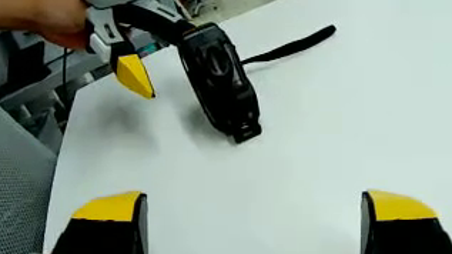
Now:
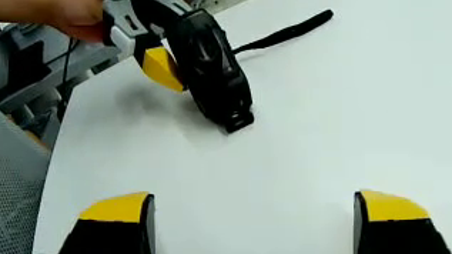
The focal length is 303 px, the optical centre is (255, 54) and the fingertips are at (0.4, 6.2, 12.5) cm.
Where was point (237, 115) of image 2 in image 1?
[246, 126]
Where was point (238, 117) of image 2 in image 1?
[247, 128]
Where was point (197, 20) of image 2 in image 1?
[210, 35]
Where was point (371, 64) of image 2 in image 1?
[373, 81]
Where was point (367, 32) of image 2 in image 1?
[370, 47]
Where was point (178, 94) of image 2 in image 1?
[185, 103]
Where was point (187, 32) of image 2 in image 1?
[199, 45]
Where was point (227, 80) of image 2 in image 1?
[236, 93]
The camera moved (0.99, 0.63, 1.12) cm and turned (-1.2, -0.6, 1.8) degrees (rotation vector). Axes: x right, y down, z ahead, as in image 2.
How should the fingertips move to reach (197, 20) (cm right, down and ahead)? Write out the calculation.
Match in image 1: (210, 35)
Lens distortion: too large to triangulate
Depth by eye ≈ 24.1 cm
Right of the camera = (x - centre x) · depth / focal length = (197 - 255) · 24.1 / 303 = -4.6 cm
Down from the camera = (y - centre y) · depth / focal length = (20 - 54) · 24.1 / 303 = -2.7 cm
Offset = (right, down, depth) - fingertips = (-4.6, -2.7, 24.1) - (0.4, 6.2, 12.5) = (-5.0, -8.9, 11.6) cm
Between the fingers? no
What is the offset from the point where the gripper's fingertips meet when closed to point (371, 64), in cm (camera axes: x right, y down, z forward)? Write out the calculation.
Match in image 1: (373, 81)
Lens distortion: small
Corrected for the turn = (373, 81) rotated by (1.2, 0.6, -1.8) degrees = (377, 71)
Shift in y = 71 - 64 = 7 px, too small to triangulate
Depth by eye ≈ 24.5 cm
Right of the camera ≈ 9.9 cm
Down from the camera ≈ 0.9 cm
Offset = (right, down, depth) - fingertips = (9.9, 0.9, 24.5) - (0.4, 6.2, 12.5) = (9.5, -5.3, 12.0) cm
Between the fingers? no
